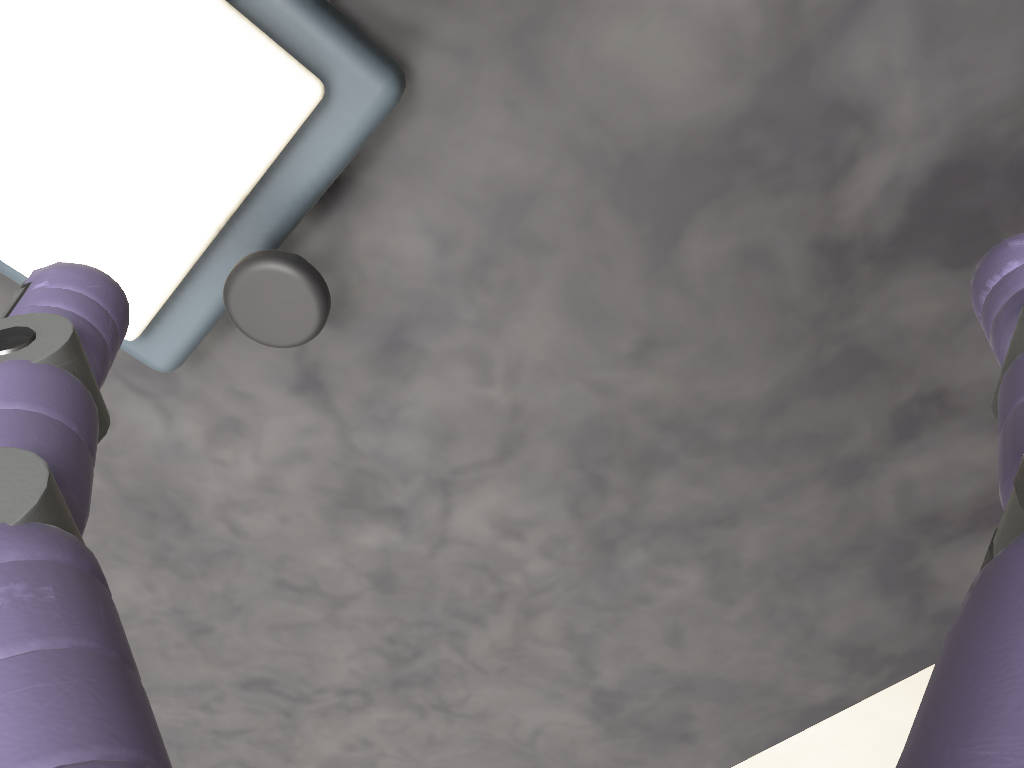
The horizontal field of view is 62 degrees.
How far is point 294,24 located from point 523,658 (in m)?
0.344

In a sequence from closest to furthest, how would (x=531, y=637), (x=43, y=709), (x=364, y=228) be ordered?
(x=43, y=709)
(x=364, y=228)
(x=531, y=637)

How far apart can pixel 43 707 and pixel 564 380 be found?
30.6 centimetres

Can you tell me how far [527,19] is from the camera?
283 millimetres

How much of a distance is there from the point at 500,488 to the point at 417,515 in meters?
0.044

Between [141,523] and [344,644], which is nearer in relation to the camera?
[141,523]

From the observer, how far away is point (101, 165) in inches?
11.16

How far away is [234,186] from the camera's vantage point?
286 mm

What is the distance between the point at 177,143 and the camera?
27.8 centimetres

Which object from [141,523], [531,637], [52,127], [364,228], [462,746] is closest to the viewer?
[52,127]

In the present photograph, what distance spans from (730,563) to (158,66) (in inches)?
12.99

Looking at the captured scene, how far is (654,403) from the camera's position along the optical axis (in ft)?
1.218

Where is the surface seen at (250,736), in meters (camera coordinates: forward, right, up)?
(0.524, -0.160, -0.216)

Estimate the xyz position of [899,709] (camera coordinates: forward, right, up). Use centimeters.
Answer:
(174.8, 79.1, -66.4)

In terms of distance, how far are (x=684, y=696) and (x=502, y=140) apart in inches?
13.32

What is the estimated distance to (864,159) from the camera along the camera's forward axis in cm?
30.7

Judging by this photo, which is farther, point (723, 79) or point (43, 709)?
point (723, 79)

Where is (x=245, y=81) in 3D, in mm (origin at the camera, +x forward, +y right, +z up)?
(266, -83, 94)

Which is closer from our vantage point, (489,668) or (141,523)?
(141,523)

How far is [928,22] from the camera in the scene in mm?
280

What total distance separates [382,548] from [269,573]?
63mm

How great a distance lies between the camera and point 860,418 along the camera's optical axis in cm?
37.3

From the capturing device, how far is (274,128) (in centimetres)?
27.5
